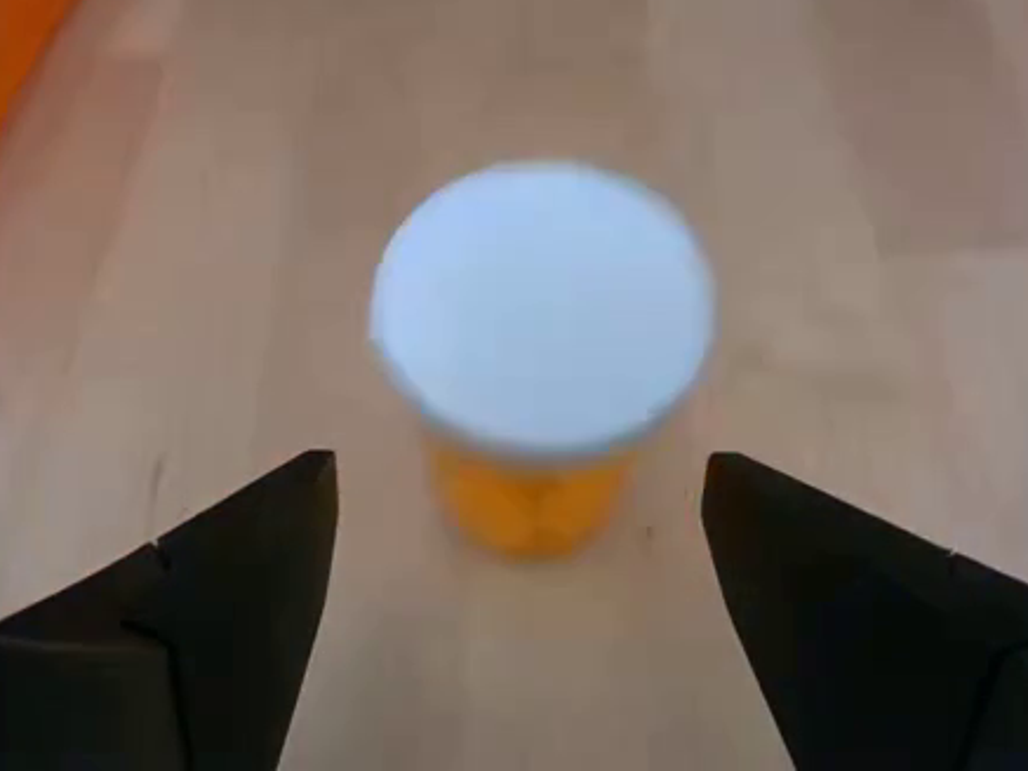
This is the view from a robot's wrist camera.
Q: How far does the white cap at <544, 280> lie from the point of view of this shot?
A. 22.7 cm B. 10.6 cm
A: B.
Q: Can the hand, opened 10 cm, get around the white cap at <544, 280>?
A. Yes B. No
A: A.
